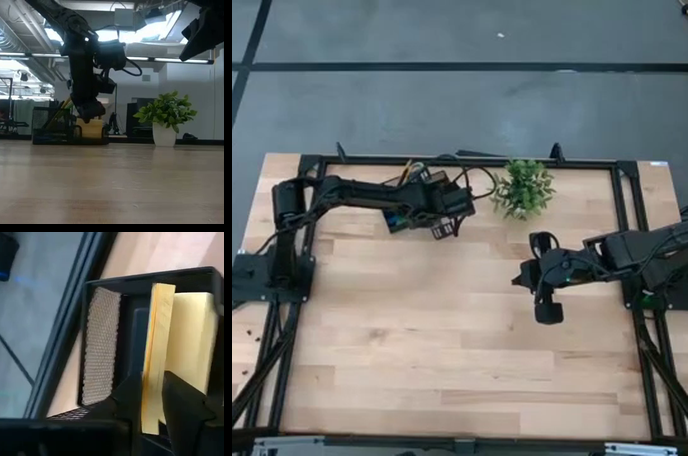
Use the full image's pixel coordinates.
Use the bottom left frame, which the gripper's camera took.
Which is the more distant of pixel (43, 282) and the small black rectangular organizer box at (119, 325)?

Pixel (43, 282)

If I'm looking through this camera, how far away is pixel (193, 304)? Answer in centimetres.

11 centimetres

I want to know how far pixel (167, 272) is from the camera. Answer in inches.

5 inches

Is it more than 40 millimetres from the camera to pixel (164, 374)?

Yes

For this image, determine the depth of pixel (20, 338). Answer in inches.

92 inches

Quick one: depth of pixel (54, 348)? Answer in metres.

0.26 metres

